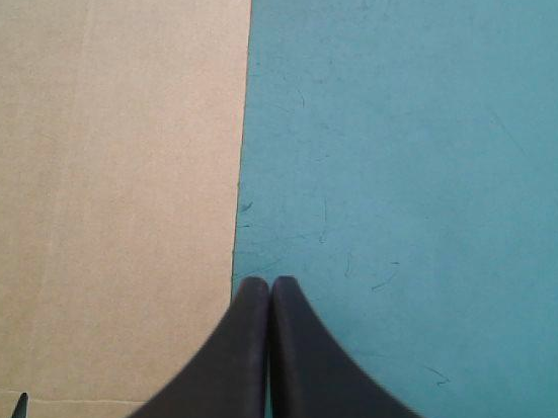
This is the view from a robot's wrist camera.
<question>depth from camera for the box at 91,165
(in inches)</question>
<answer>Close to 11.2in.</answer>
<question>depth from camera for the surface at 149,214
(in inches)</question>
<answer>Close to 11.0in.</answer>
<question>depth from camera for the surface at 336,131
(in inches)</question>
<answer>Close to 11.7in.</answer>
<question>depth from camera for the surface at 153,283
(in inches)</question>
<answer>Close to 10.7in.</answer>
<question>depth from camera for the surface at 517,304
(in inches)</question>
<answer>Close to 11.1in.</answer>
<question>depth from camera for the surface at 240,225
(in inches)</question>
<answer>Close to 11.1in.</answer>
